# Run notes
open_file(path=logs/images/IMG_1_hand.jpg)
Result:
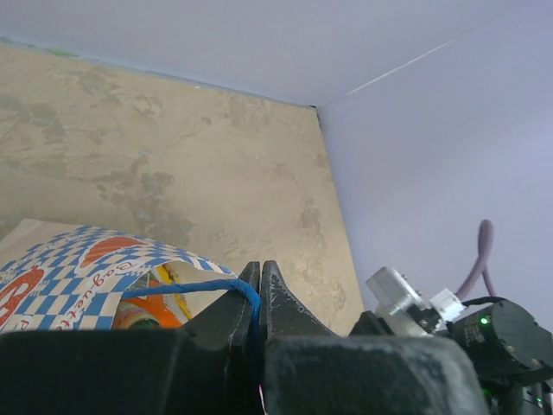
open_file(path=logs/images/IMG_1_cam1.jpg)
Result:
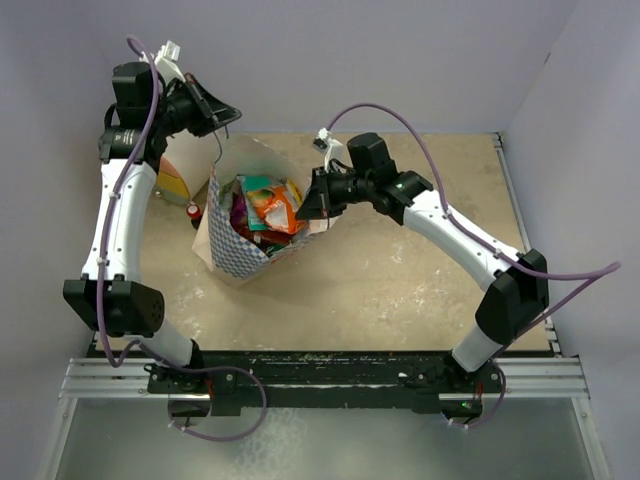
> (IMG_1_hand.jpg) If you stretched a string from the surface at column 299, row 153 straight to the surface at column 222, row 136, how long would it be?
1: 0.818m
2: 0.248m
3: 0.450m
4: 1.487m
2
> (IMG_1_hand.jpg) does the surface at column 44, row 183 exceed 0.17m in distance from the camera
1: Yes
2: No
1
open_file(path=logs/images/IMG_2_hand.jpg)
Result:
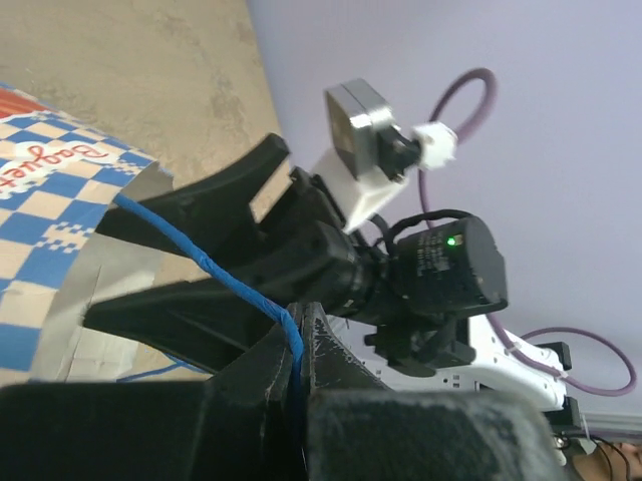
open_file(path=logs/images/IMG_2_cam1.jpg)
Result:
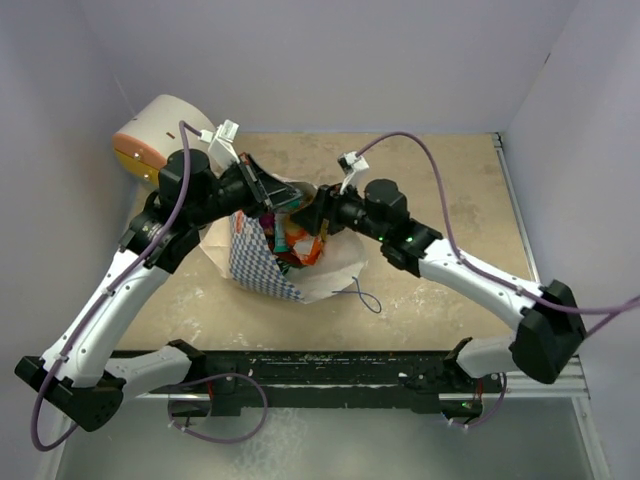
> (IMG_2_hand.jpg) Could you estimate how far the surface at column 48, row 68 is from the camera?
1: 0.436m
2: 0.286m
1
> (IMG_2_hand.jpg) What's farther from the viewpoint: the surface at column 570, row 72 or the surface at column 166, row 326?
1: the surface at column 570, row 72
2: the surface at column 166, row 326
1
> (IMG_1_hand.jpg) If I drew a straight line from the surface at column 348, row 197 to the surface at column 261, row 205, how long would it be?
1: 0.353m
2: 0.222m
1
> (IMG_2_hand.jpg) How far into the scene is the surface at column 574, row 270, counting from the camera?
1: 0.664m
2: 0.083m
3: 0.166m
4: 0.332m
1
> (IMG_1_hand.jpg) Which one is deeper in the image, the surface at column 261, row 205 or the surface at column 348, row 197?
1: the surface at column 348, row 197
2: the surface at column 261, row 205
1
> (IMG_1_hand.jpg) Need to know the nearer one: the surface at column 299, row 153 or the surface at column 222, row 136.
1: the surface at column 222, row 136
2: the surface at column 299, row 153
1
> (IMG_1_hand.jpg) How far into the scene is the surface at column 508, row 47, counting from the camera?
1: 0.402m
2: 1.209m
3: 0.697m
3
